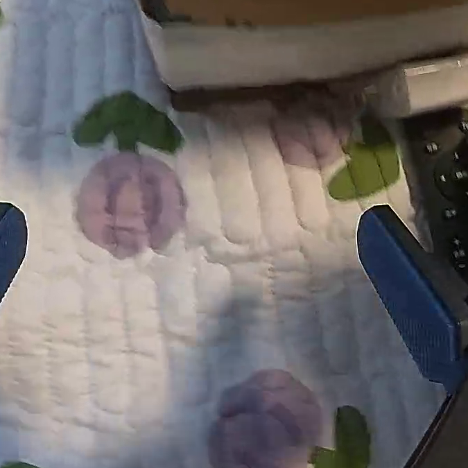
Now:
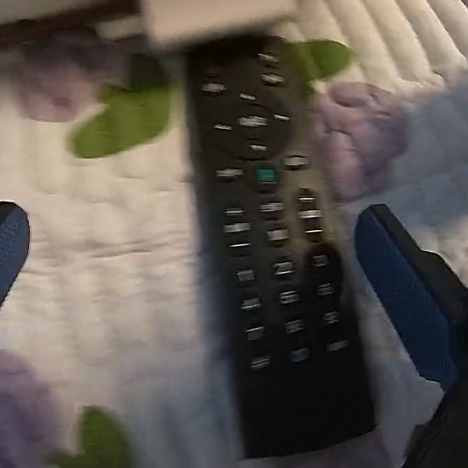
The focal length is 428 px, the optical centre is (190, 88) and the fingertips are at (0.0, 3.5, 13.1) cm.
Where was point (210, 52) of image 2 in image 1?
[427, 119]
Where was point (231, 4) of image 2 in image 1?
[457, 85]
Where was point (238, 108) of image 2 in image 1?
[453, 164]
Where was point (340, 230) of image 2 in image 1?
out of view
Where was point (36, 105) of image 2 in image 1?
[296, 154]
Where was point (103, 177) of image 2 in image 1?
[353, 217]
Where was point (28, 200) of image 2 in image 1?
[294, 237]
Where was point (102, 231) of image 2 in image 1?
[353, 262]
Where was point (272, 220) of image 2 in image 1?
out of view
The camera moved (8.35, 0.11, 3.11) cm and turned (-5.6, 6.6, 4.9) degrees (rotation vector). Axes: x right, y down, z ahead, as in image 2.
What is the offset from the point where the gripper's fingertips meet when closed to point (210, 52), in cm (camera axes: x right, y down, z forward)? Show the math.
Match in image 1: (427, 119)
Lens distortion: too large to triangulate
Depth by eye ≈ 16.1 cm
Right of the camera = (x - centre x) · depth / focal length = (210 - 190) · 16.1 / 428 = 0.8 cm
Down from the camera = (y - centre y) · depth / focal length = (52 - 88) · 16.1 / 428 = -1.4 cm
Offset = (right, down, depth) - fingertips = (0.8, -1.4, 16.1) - (0.0, 3.5, 13.1) = (0.8, -4.9, 3.0) cm
Between the fingers? no
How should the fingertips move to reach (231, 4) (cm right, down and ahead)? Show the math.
Match in image 1: (457, 85)
Lens distortion: too large to triangulate
Depth by eye ≈ 14.3 cm
Right of the camera = (x - centre x) · depth / focal length = (231 - 190) · 14.3 / 428 = 1.4 cm
Down from the camera = (y - centre y) · depth / focal length = (4 - 88) · 14.3 / 428 = -2.8 cm
Offset = (right, down, depth) - fingertips = (1.4, -2.8, 14.3) - (0.0, 3.5, 13.1) = (1.4, -6.3, 1.2) cm
Between the fingers? no
